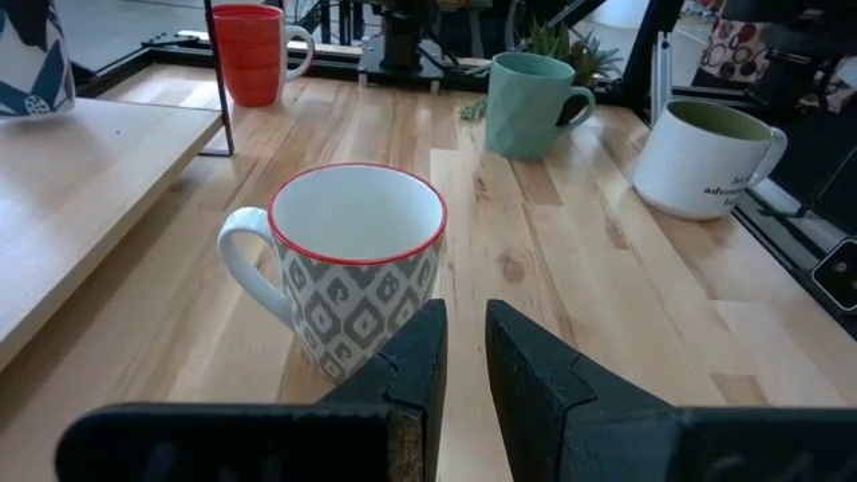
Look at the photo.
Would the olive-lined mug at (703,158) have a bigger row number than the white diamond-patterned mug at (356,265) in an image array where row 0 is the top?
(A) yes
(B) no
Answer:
(B) no
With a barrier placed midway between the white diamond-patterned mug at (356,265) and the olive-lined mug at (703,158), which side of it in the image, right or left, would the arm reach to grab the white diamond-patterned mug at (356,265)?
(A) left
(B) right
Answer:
(A) left
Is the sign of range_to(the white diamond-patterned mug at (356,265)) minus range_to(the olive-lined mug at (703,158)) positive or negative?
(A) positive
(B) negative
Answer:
(B) negative
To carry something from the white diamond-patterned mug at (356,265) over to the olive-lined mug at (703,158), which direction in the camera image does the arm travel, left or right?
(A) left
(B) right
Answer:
(B) right
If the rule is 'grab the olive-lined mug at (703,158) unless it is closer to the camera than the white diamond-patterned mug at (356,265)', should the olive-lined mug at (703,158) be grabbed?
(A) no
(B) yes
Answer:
(B) yes
